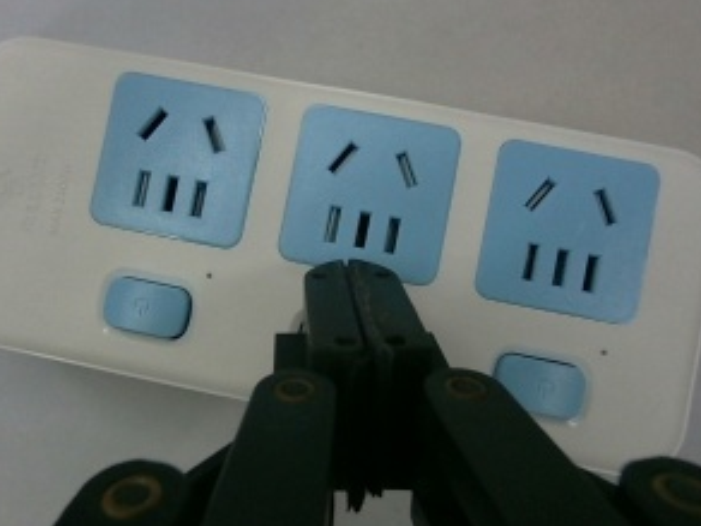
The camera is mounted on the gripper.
Operator: In a left-to-right mirrored copy of this picture, which half holds the button at (147, 306): right or left?
Robot: right
Operator: To blur out the power strip at (169, 178) for privacy, which half of the image should I blur, right or left?
Robot: left
